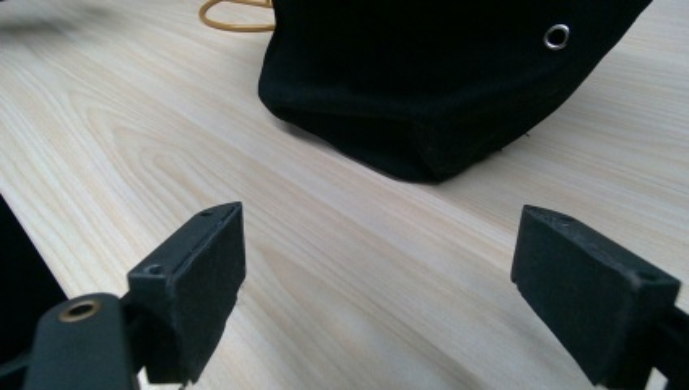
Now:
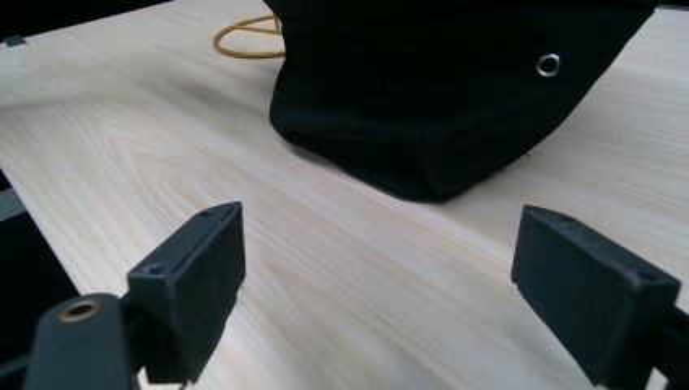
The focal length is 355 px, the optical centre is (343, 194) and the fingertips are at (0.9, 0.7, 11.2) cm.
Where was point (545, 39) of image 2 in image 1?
[555, 8]
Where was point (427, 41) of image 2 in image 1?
[428, 9]
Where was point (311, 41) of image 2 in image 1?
[302, 8]
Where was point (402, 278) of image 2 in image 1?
[395, 260]
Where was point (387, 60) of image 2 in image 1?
[384, 30]
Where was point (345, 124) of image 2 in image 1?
[338, 98]
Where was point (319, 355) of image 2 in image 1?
[308, 338]
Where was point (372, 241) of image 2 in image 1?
[365, 222]
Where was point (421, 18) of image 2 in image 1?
out of view
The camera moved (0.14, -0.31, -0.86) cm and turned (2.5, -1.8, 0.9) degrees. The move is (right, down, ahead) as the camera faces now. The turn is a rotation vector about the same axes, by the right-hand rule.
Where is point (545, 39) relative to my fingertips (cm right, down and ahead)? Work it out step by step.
Match in image 1: (555, 8)
Lens distortion: small
Corrected for the turn = (555, 8) rotated by (-2.5, 1.8, -0.9) degrees = (563, 21)
Shift in x = 563 - 545 = 18 px
Pixels from centre = 563 - 343 = 220 px
Depth = (focal length × move right - pixels from centre × move ahead) / shift = (355 × 0.14 - 220 × (-0.86)) / 18 = (49.7 - (-189.2)) / 18 = 238.9 / 18 = 13.3 cm
Right of the camera = (x - centre x) × depth / focal length = (545 - 343) × 13.3 / 355 = 7.6 cm
Down from the camera = (y - centre y) × depth / focal length = (39 - 194) × 13.3 / 355 = -5.8 cm
Offset = (right, down, depth) - fingertips = (7.6, -5.8, 13.3) - (0.9, 0.7, 11.2) = (6.7, -6.5, 2.1) cm
Between the fingers? no
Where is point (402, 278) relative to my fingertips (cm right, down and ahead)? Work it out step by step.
Match in image 1: (395, 260)
Lens distortion: small
Corrected for the turn = (395, 260) rotated by (-2.5, 1.8, -0.9) degrees = (408, 276)
Shift in x = 408 - 402 = 6 px, too small to triangulate
Estimated depth ≈ 15.9 cm
Right of the camera = (x - centre x) × depth / focal length = (402 - 343) × 15.9 / 355 = 2.6 cm
Down from the camera = (y - centre y) × depth / focal length = (278 - 194) × 15.9 / 355 = 3.8 cm
Offset = (right, down, depth) - fingertips = (2.6, 3.8, 15.9) - (0.9, 0.7, 11.2) = (1.7, 3.1, 4.7) cm
Between the fingers? no
